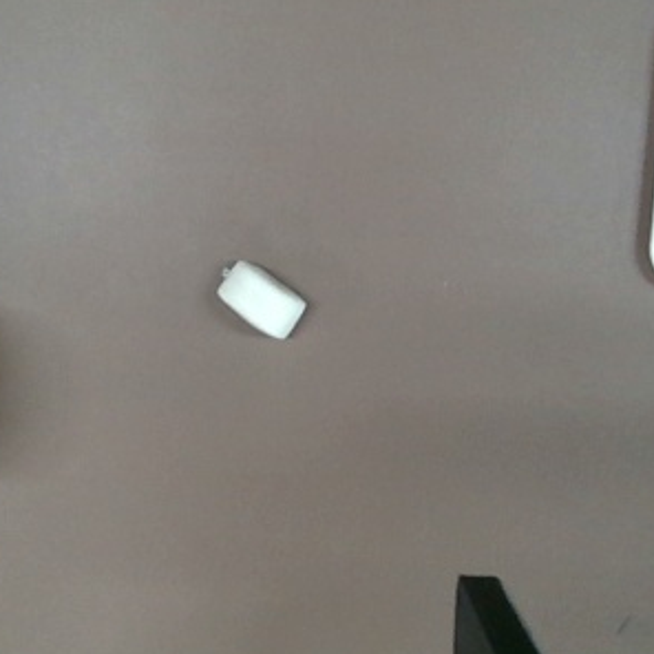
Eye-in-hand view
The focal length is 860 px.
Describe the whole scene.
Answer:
A small white block-like object with a tiny loop at one corner lies on a plain grey-brown surface, left of centre. A dark shape, possibly part of the gripper, pokes in at the bottom edge, and a sliver of something white shows at the right edge. The rest of the surface is mostly bare, with soft shadows and a few faint marks.
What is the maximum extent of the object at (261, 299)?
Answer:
Approximately 0.071 metres
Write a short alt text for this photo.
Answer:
Small white object on a plain grey-brown surface
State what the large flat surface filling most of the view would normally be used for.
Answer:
A flat surface like this is normally used for setting things down on or working at.
